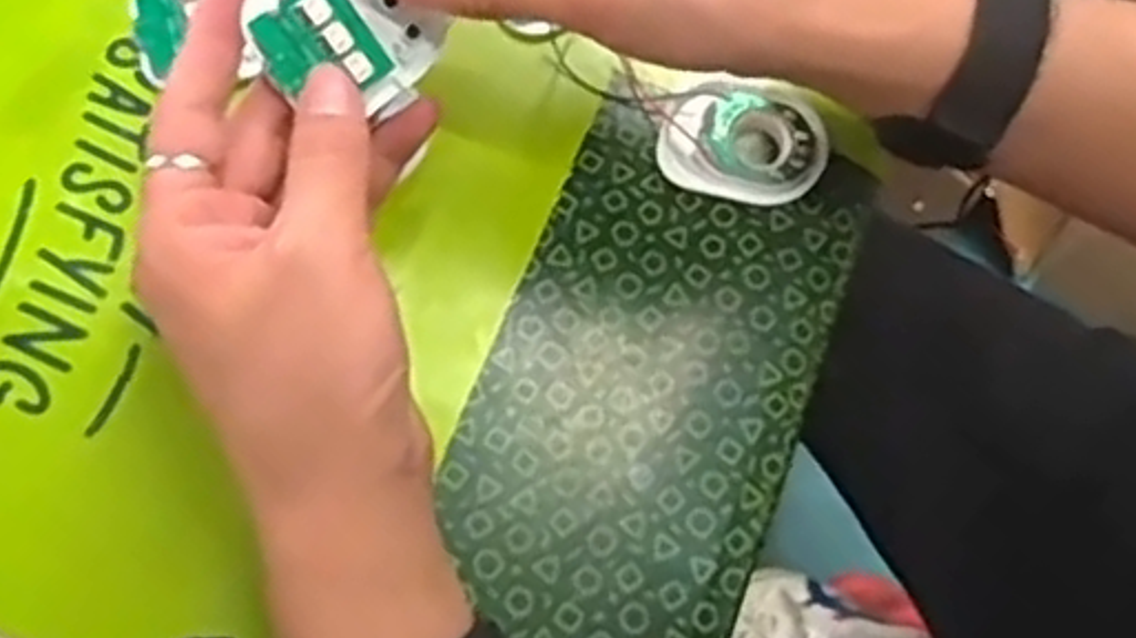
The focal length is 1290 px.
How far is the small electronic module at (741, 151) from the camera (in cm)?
44.6
